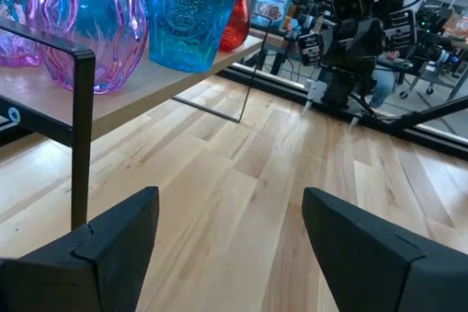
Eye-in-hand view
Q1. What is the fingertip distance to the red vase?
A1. Approximately 26.1 cm.

